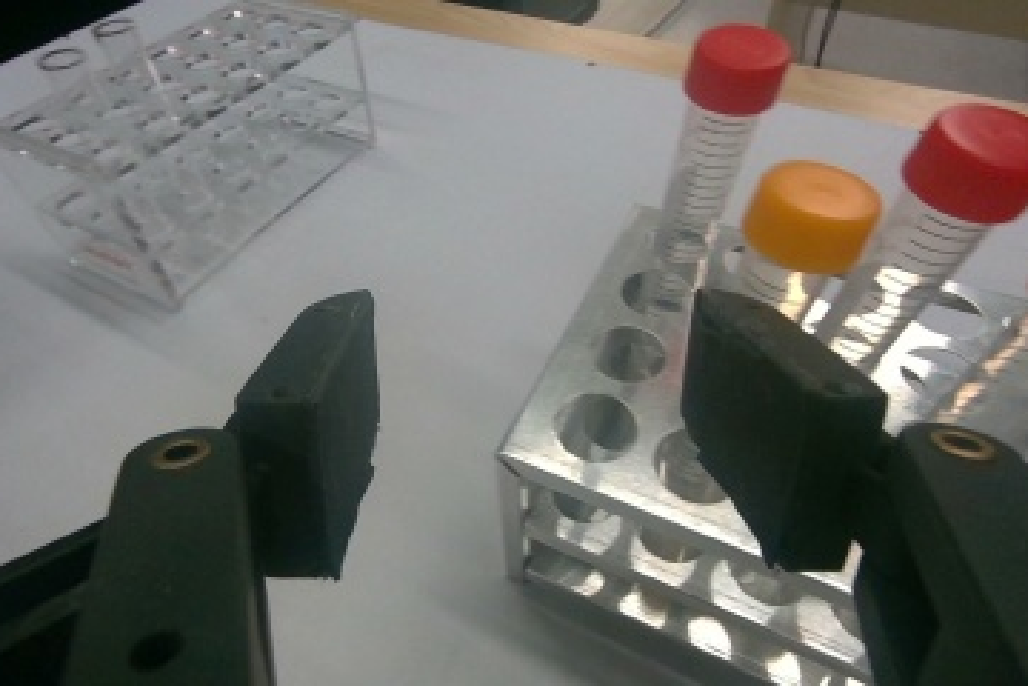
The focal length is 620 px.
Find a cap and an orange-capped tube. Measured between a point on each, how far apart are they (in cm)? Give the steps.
Cap: at (986, 158), depth ≈ 10.1 cm
Orange-capped tube: at (809, 221), depth ≈ 10.4 cm
Offset in the image plane ≈ 3.0 cm
Depth offset = 10.4 − 10.1 = 0.3 cm
Total distance = √(offset in the image plane² + depth offset²) = √(3.0² + 0.3²) = 3.0 cm
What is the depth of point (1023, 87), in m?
1.69
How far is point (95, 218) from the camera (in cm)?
25.4
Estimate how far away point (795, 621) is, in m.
0.14
